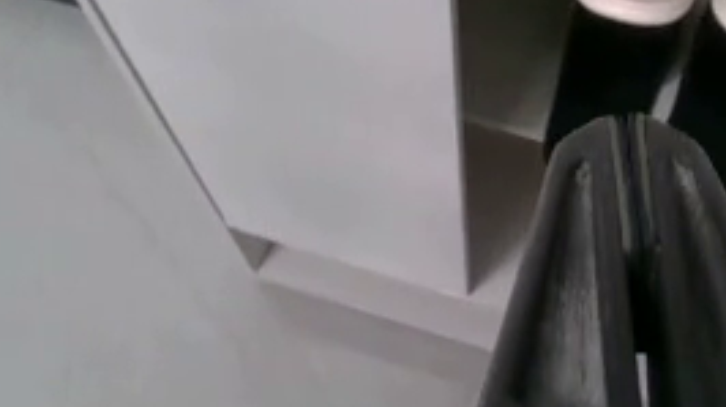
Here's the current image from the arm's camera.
camera to the spot at pixel (489, 105) distance pls
In millimeters, please. Answer in JSON.
Answer: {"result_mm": 781}
The spot at pixel (25, 266) to the spot at pixel (91, 225), how far in millimeters? Answer in JSON.
Answer: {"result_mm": 89}
Tell me if the spot at pixel (154, 230) is nearer to the camera than 500 mm. Answer in JSON.
Answer: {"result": false}
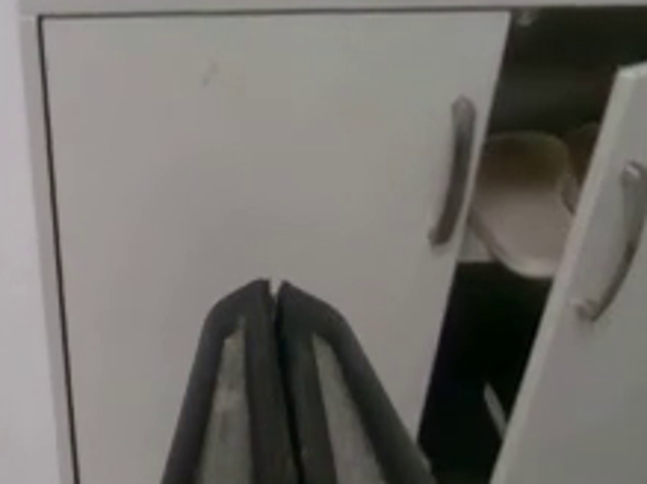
camera to the pale slippers at pixel (530, 190) distance pls
In millimeters, please. Answer in JSON.
Answer: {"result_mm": 802}
The spot at pixel (542, 222) to the pale slippers at pixel (530, 190), how far in millimeters? Answer in JSON.
Answer: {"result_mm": 39}
Tell me if the spot at pixel (621, 314) is nearer to the camera than 500 mm. Answer in JSON.
Answer: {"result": false}
